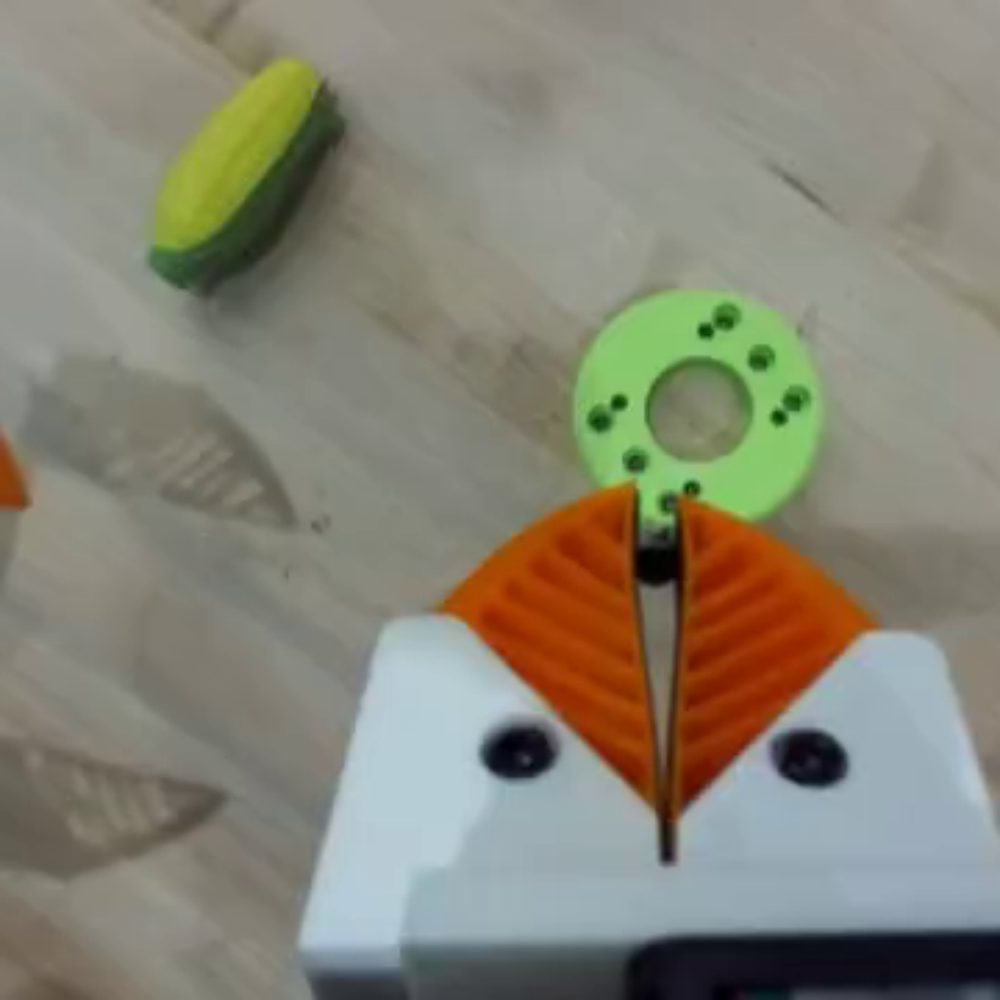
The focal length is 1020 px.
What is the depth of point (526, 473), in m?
0.374
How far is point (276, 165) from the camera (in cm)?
35.3
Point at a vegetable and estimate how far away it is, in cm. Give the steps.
Pixel: (243, 173)
Edges: (165, 274), (322, 83)
Size in the image = sqrt((322 - 165)^2 + (274 - 83)^2) = 247 px
Real size: about 8.7 cm
Depth = focal length * real size / size in the image = 1020 * 8.7 / 247 = 35.9 cm
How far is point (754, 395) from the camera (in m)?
0.361
